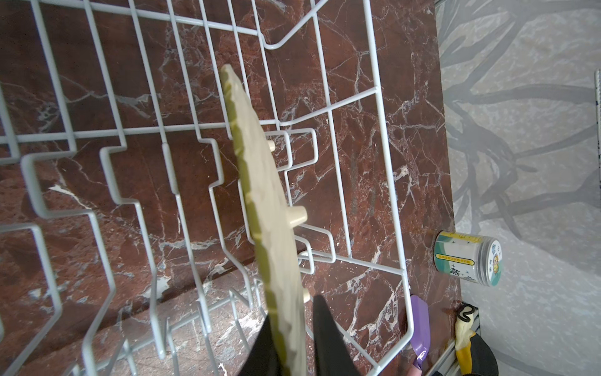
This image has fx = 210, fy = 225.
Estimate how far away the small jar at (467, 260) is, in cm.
37.7
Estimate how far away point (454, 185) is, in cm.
54.3
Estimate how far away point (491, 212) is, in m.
0.491
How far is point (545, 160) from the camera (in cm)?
41.1
